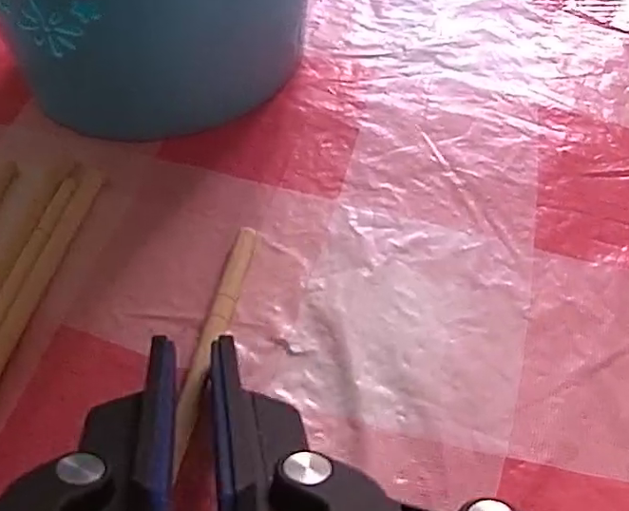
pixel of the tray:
Not in view
